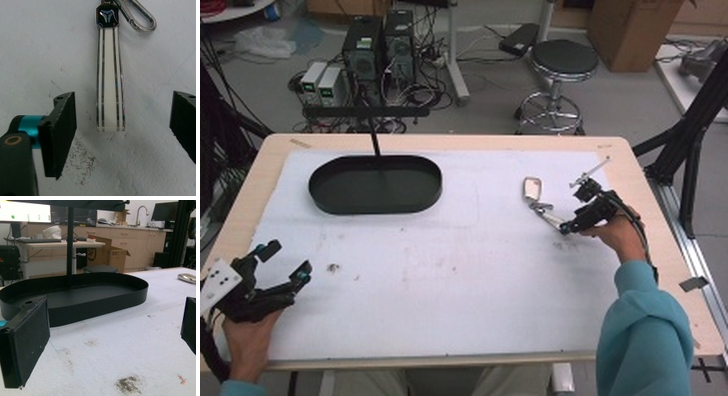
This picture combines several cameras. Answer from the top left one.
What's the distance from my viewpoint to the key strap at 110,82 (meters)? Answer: 0.111m
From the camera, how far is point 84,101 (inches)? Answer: 5.1in
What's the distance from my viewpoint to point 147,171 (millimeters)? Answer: 122mm
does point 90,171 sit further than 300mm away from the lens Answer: no
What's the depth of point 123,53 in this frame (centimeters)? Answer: 13.1cm
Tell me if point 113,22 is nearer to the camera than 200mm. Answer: yes
